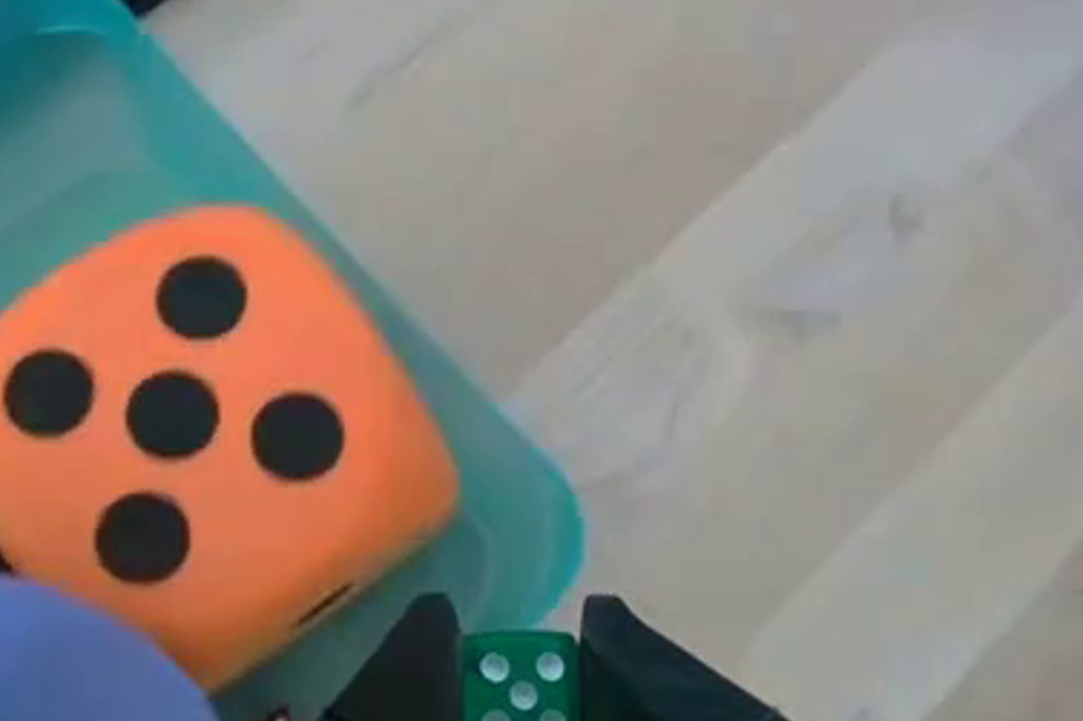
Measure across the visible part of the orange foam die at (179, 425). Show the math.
Actual span ≈ 8.1 cm
Edges: (63, 267), (320, 617)
Span in pixels = √((320 - 63)² + (617 - 267)²) = 434 px
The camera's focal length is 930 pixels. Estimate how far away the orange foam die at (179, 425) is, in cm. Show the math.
Distance from the camera = focal length × actual span / span in pixels = 930 × 8.1 / 434 = 17.4 cm
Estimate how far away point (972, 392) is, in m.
0.266
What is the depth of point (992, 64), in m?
0.290
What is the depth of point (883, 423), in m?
0.262
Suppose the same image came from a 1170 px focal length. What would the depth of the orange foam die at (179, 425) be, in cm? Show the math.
Distance from the camera = focal length × actual span / span in pixels = 1170 × 8.1 / 434 = 21.8 cm
